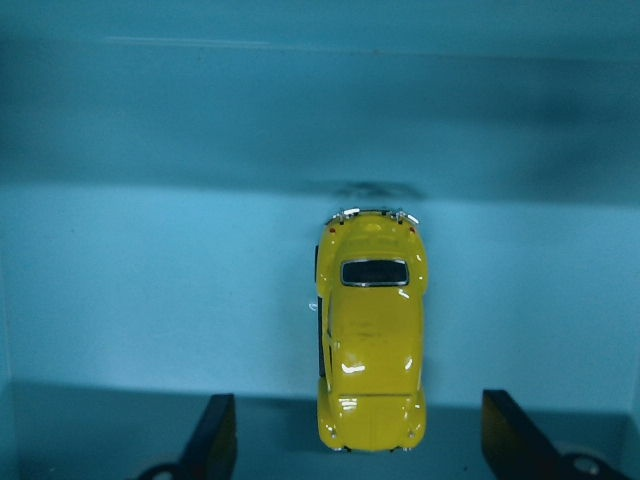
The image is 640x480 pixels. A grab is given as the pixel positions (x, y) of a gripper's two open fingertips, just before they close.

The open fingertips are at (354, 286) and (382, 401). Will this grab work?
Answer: No

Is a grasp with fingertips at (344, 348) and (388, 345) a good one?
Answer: No

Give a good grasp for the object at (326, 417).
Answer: [[295, 319], [439, 316]]

